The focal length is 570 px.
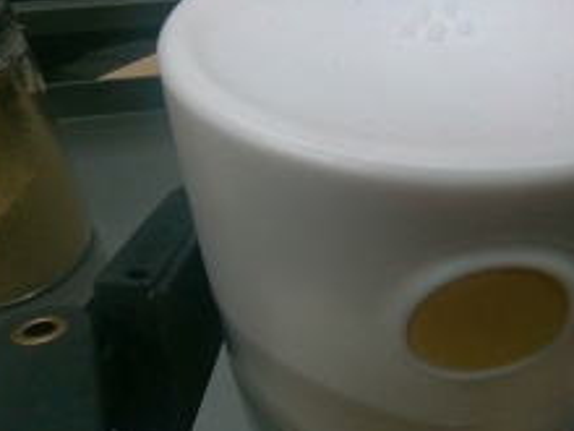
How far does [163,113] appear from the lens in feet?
0.90

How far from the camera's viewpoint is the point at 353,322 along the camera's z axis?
4.8 cm

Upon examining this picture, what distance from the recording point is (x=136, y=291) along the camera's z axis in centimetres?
7.0

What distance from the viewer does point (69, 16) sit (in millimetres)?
244

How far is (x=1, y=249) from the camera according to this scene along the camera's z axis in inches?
7.21

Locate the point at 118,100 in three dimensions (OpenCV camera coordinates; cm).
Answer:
(-7.8, -5.5, 27.5)

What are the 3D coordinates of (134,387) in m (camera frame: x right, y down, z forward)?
(-0.018, 0.021, 0.073)

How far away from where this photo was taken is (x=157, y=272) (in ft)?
0.23

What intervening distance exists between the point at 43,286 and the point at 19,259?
1.3 cm

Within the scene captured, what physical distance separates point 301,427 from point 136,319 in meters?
0.02

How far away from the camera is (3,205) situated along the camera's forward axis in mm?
177

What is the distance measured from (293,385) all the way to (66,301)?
156 mm

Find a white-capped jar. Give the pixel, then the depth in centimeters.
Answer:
(442, 218), 3.9 centimeters

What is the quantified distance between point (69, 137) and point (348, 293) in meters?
0.25

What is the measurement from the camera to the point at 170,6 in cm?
24.6

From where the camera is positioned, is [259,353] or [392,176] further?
[259,353]
